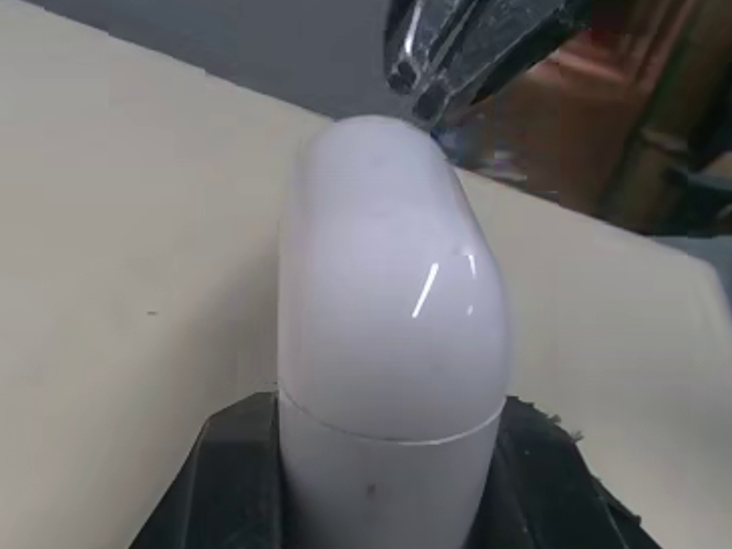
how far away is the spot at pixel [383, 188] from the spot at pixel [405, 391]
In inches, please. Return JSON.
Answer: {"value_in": 0.8}
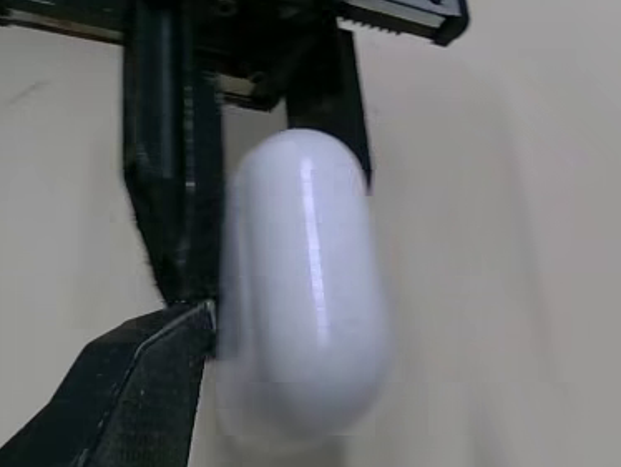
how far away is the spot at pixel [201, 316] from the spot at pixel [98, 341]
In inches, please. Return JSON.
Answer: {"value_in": 0.7}
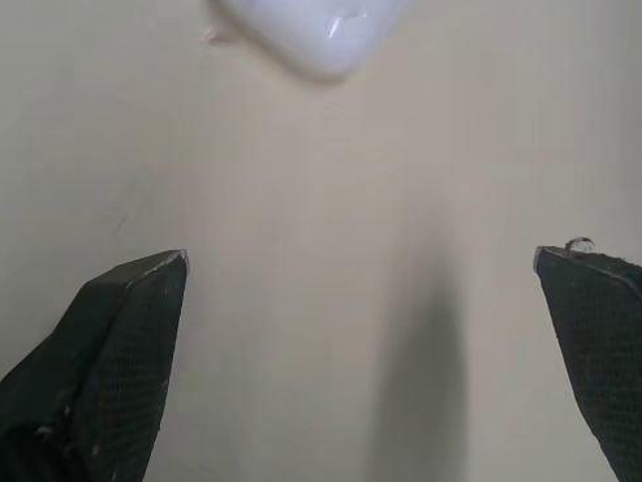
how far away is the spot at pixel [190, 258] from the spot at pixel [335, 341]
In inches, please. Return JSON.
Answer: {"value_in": 1.3}
